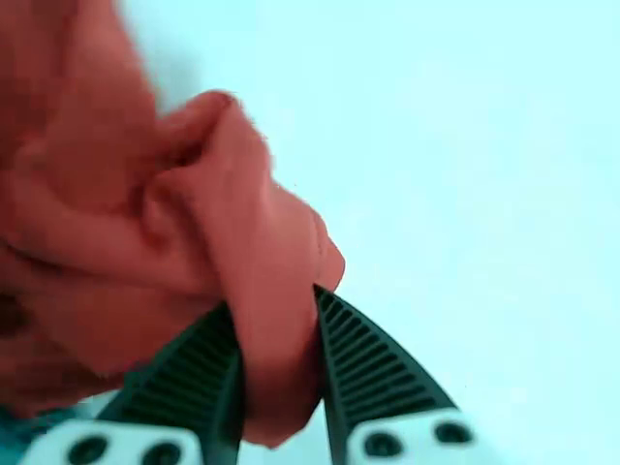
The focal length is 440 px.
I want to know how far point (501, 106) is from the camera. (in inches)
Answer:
Maybe 6.3in.
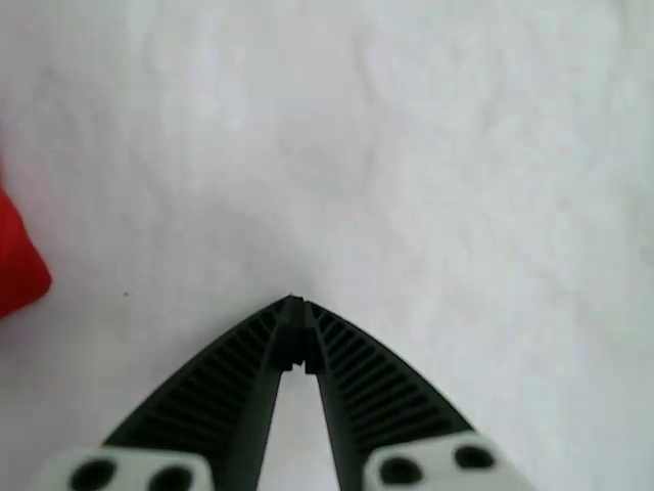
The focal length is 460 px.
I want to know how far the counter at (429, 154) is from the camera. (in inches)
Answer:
Maybe 4.7in.
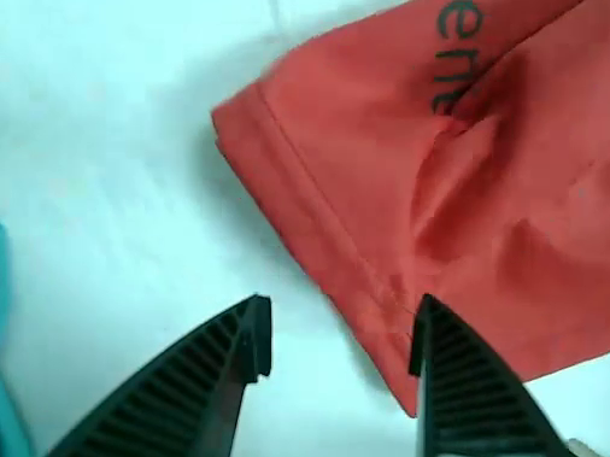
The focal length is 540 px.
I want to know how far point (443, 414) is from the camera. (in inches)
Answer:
Maybe 3.6in.
